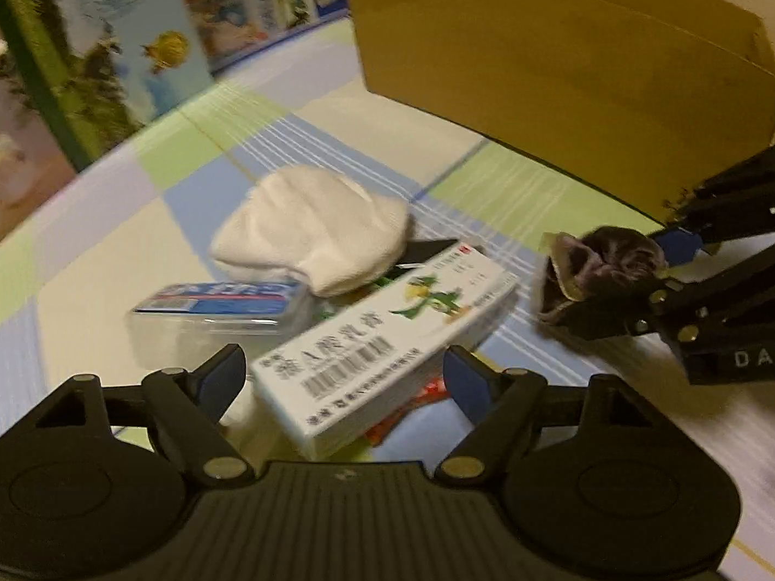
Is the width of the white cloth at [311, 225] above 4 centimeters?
Yes.
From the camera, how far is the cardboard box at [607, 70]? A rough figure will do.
18 centimeters.
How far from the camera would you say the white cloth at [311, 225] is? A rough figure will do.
21 centimeters.
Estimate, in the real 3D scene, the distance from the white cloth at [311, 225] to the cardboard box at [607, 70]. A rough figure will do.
19 centimeters.
